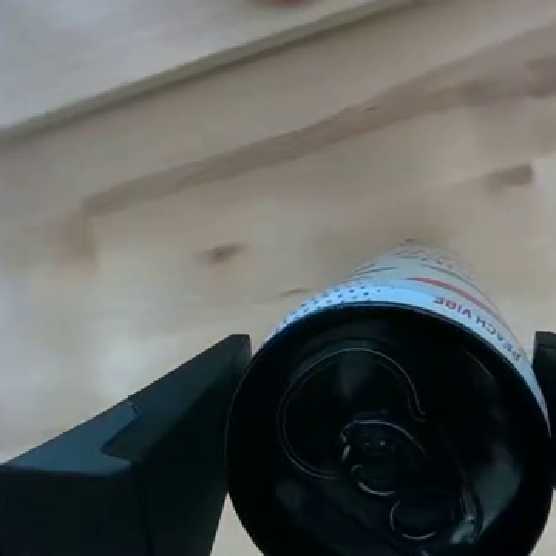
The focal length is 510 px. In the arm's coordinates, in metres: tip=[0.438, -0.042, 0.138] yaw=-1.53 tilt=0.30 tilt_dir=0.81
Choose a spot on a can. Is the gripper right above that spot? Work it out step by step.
Can: pixel (389, 423)
Where the gripper would land: (400, 368)
Error right in the image ≈ 0.001 m
Error up in the image ≈ -0.002 m
Image right, in the arm's axes = (cos(yaw), sin(yaw)) = (cos(-1.53), sin(-1.53)) = (0.041, -0.999)
Image up, in the arm's axes = (-sin(yaw), cos(yaw)) = (0.999, 0.041)
Move = error right × image right + error up × image up = 0.001 × (0.041, -0.999) + (-0.002) × (0.999, 0.041) = (-0.002, -0.001) m
New position = tip + move = (0.438, -0.042) + (-0.002, -0.001) = (0.436, -0.043) m
Distance to move = √((-0.002)² + (-0.001)²) = 0.002 m
Lined up (within 0.02 m)? 0.002 < 0.02, so yes
